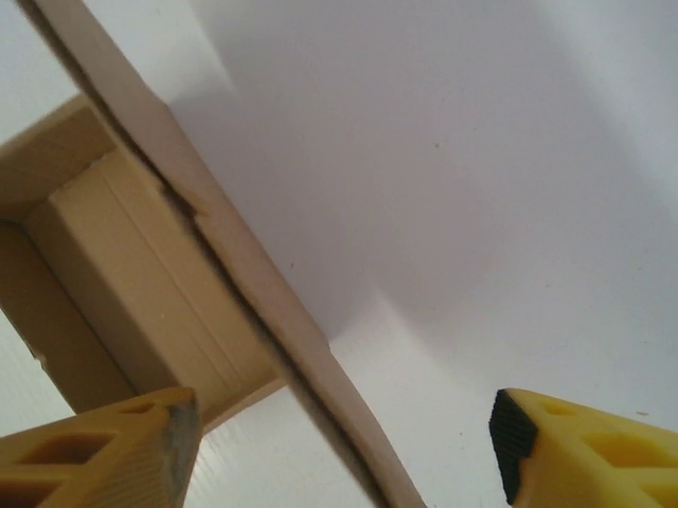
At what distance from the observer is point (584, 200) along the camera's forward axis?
21.4cm

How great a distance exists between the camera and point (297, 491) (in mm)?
219

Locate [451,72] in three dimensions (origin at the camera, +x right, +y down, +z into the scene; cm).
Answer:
(5.7, -9.4, 21.3)

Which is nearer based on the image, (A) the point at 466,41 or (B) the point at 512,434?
(B) the point at 512,434

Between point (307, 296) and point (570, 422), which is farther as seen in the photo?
point (307, 296)

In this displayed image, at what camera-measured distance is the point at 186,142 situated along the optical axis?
20.7 cm

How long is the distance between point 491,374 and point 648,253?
4.08 inches

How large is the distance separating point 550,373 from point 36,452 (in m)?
0.221

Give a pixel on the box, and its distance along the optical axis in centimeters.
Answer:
(117, 286), 21.7 centimeters

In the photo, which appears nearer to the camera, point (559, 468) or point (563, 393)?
point (559, 468)

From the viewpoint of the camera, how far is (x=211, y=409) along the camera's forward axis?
0.218 m

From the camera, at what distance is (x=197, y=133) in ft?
0.706

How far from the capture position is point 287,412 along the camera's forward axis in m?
0.218

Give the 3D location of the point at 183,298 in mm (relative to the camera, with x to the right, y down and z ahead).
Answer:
(-83, 24, 217)

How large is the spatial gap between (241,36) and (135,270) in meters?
0.135

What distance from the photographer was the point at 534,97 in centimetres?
21.3

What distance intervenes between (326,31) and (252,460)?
9.04 inches

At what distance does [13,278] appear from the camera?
19.3cm
